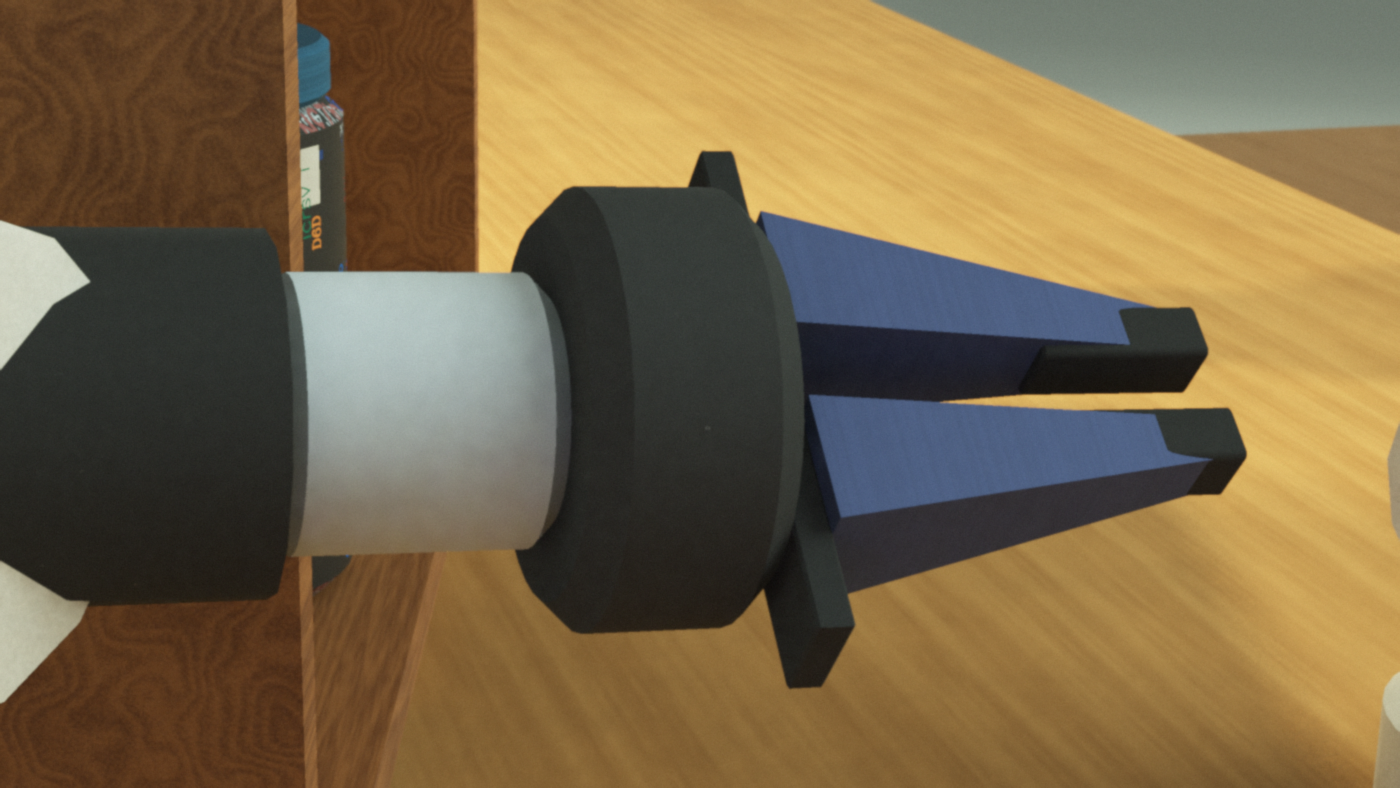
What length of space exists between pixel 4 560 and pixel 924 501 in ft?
0.431

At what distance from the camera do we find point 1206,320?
100.6 cm

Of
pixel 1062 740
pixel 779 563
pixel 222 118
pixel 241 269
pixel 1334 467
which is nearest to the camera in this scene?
pixel 241 269

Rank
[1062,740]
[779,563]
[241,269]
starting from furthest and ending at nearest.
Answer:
1. [1062,740]
2. [779,563]
3. [241,269]

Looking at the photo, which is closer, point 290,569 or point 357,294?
point 357,294

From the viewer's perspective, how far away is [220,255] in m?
0.357

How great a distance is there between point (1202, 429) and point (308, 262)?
0.974 feet

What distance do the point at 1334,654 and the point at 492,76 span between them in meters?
0.864

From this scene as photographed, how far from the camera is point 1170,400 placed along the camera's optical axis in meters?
0.906

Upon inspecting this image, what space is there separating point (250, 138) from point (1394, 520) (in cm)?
27.8

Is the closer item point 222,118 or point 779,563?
point 779,563

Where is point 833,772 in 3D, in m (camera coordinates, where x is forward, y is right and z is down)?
(0.617, 0.032, 0.091)

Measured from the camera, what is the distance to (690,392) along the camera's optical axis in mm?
358

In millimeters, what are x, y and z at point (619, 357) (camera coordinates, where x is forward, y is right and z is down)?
(357, -11, -5)

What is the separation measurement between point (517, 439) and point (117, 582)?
0.193 feet

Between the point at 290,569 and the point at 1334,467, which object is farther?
the point at 1334,467

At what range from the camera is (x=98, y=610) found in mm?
449

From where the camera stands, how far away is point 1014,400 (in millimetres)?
902

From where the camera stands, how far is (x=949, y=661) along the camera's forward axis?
682mm

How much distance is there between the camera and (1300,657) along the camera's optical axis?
0.690 metres

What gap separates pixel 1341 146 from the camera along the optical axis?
564.5cm

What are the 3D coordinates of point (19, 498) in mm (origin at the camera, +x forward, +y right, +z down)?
(339, -90, 14)

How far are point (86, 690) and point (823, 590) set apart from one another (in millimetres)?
154
